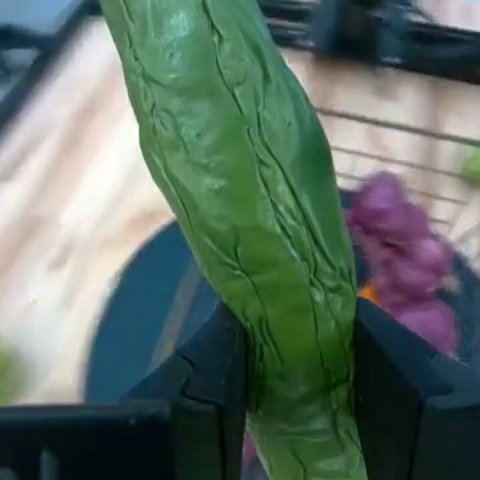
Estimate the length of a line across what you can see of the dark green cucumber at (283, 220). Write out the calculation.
Real size: about 3.3 cm
Edge pixels: (193, 255), (338, 199)
Apparent size = sqrt((338 - 193)^2 + (255 - 199)^2) = 155 px
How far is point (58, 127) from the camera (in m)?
0.508
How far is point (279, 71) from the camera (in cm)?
8.6
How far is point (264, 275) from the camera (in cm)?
8.5
